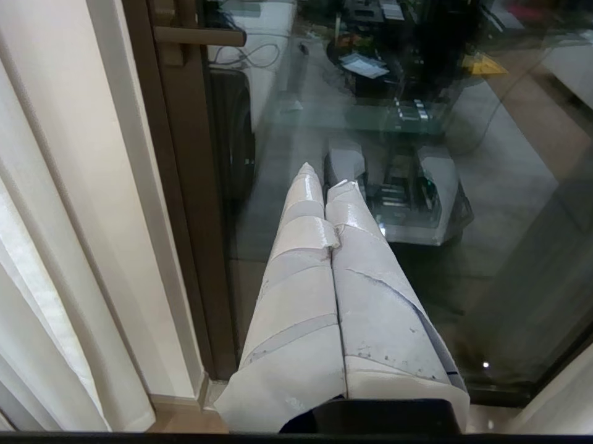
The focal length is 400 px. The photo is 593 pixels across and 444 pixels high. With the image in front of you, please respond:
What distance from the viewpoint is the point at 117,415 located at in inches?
30.93

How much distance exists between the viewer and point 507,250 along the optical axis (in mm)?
755

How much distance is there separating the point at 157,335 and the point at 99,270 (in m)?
0.210

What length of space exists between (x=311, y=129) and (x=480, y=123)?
0.799 feet

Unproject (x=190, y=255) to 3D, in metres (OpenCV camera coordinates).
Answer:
(-0.196, 0.063, 0.738)

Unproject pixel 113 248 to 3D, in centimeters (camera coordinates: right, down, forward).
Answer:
(-27.9, 4.0, 60.4)

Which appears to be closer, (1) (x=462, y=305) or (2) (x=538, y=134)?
(2) (x=538, y=134)

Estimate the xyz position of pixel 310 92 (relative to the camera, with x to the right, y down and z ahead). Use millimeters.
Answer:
(19, -175, 542)

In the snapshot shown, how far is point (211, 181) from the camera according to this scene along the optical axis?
2.033 ft

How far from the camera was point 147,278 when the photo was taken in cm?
65.9

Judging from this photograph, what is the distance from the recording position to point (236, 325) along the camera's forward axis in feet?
3.100

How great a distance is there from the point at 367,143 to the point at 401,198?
13.1 cm

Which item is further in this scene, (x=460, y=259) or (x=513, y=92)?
(x=460, y=259)

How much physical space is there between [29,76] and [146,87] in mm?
129

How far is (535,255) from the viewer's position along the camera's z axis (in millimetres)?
757

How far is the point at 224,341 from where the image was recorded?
991 millimetres

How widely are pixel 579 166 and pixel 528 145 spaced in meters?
0.093

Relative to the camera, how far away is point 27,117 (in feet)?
1.466

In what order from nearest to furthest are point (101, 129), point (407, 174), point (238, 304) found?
point (101, 129)
point (407, 174)
point (238, 304)

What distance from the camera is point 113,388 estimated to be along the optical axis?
768 mm

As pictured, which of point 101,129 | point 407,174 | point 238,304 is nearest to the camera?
point 101,129

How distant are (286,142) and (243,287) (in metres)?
0.376
